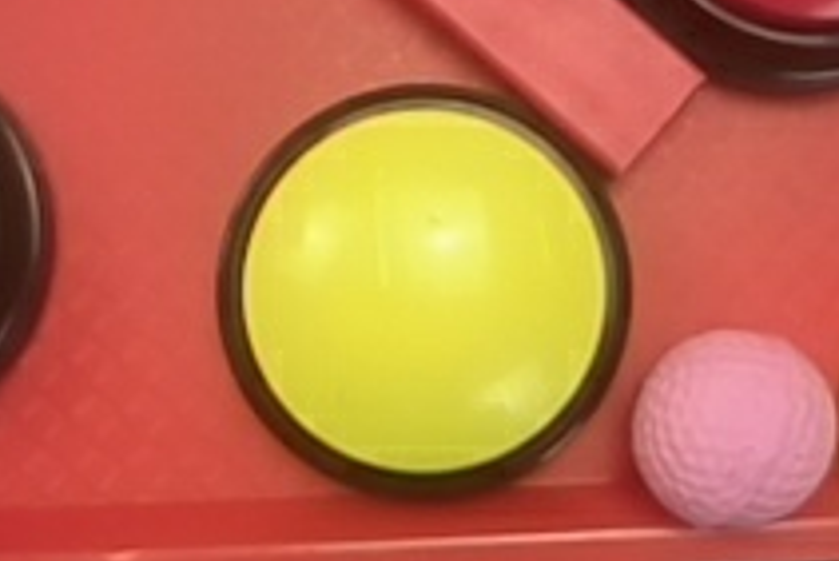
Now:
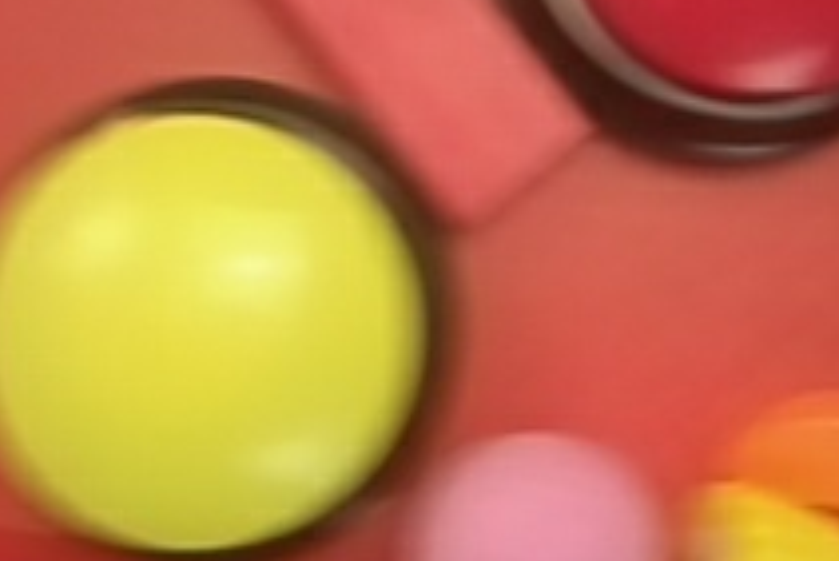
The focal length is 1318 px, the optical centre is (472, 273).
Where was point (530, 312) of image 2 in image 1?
[678, 242]
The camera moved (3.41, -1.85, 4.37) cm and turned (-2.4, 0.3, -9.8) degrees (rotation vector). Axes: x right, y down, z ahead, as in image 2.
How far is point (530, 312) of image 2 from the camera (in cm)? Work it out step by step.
In image 1: (678, 242)
Lens distortion: small
Without the rotation = (678, 242) rotated by (2.4, -0.3, 9.8) degrees = (678, 222)
Shift in x = 678 - 530 = 148 px
Pixels from centre = 678 - 472 = 206 px
Depth = (focal length × move right - pixels from centre × move ahead) / shift = (1318 × 3.41 - 206 × 4.37) / 148 = (4494.38 - 900.22) / 148 = 3594.16 / 148 = 24.3 cm
